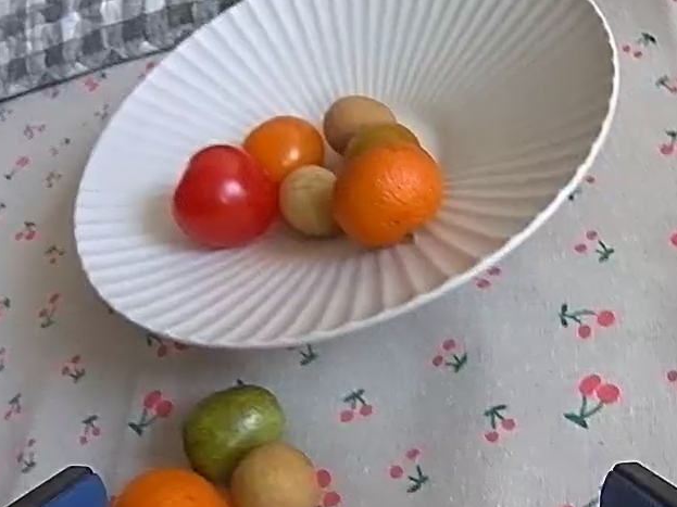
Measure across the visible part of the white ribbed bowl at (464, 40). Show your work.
True span ~ 21.1 cm
Edges: (86, 276), (603, 18)
Span in the image = sqrt((603 - 86)**2 + (276 - 18)**2) = 578 px
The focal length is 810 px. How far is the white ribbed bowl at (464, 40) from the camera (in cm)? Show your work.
Distance from the camera = focal length * true span / span in the image = 810 * 21.1 / 578 = 29.6 cm
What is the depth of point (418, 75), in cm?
33.4
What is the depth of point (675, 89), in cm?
29.7
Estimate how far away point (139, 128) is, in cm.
34.5
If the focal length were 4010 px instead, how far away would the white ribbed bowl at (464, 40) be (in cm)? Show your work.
Distance from the camera = focal length * true span / span in the image = 4010 * 21.1 / 578 = 146.4 cm
